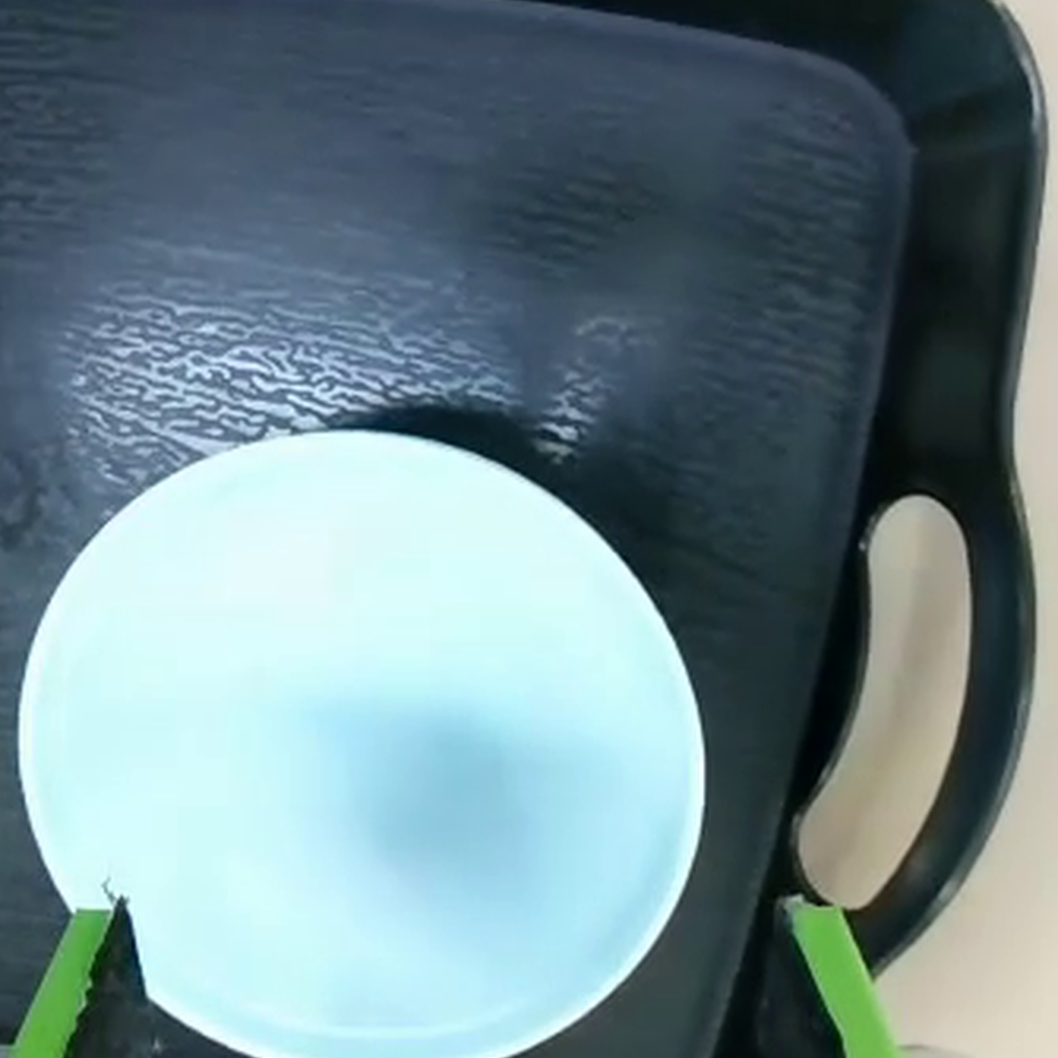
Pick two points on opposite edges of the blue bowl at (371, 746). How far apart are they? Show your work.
Real size ≈ 11.3 cm
Edge pixels: (120, 510), (607, 997)
Size in the image = sqrt((607 - 120)^2 + (997 - 510)^2) = 689 px
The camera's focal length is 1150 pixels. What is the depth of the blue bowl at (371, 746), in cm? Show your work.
Depth = focal length * real size / size in the image = 1150 * 11.3 / 689 = 18.9 cm
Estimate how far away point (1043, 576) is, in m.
0.221
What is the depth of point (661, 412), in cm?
21.9
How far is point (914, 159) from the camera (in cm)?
20.2
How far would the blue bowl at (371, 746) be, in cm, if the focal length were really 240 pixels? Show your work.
Depth = focal length * real size / size in the image = 240 * 11.3 / 689 = 3.9 cm
